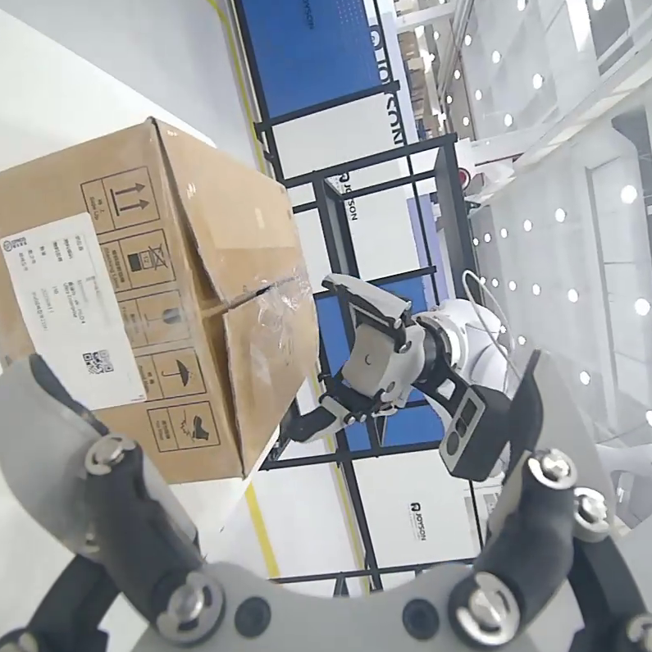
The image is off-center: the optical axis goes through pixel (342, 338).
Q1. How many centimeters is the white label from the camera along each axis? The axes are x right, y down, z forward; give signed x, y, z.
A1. (-17.7, -1.9, 25.3)

